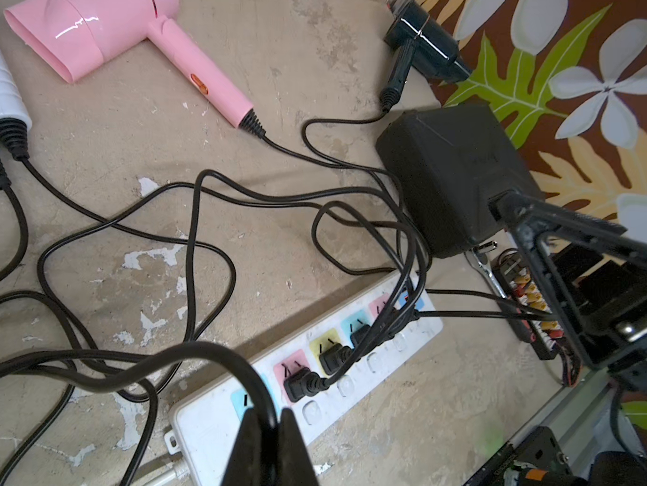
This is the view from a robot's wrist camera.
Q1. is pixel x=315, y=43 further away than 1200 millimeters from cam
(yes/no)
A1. no

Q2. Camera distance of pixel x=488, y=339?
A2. roughly 479 millimeters

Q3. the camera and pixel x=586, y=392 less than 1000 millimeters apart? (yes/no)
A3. yes

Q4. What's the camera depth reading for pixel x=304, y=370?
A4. roughly 275 millimeters

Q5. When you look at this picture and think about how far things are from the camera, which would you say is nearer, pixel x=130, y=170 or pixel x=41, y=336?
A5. pixel x=41, y=336

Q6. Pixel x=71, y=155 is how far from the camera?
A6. roughly 261 millimeters

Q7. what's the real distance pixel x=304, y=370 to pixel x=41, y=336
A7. roughly 211 millimeters

